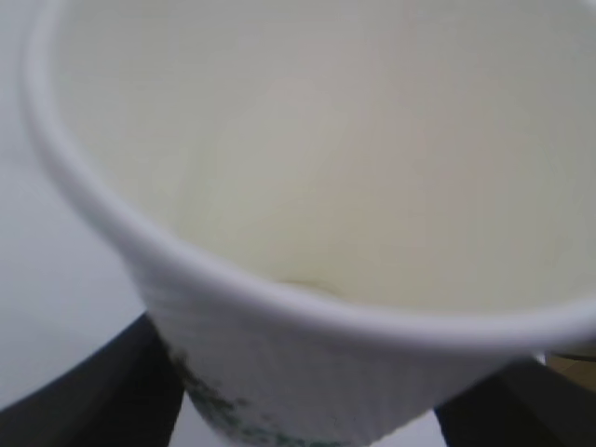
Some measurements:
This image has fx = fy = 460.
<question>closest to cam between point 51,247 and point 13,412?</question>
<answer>Point 13,412</answer>
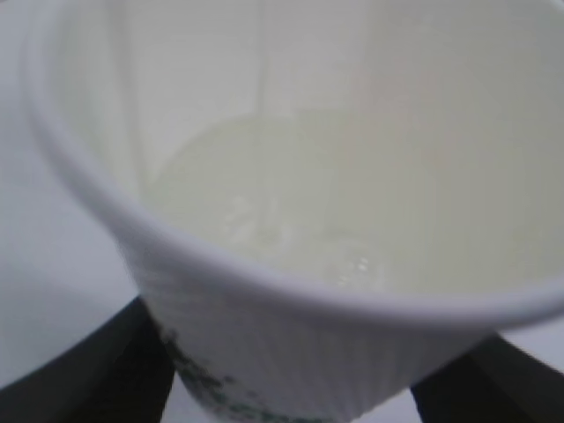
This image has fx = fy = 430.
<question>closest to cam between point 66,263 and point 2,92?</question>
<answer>Point 66,263</answer>
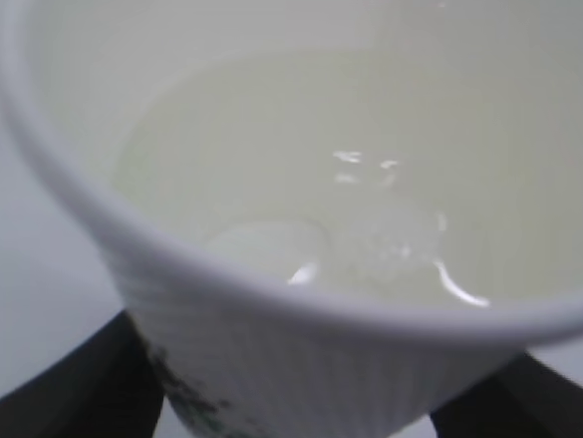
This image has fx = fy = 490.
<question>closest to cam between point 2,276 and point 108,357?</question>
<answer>Point 108,357</answer>
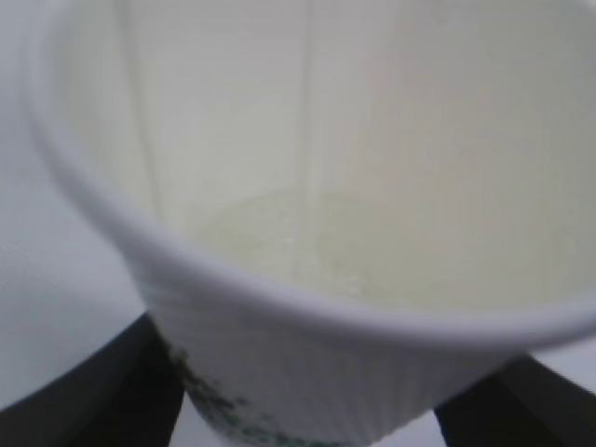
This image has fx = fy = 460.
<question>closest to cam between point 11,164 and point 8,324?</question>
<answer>Point 8,324</answer>
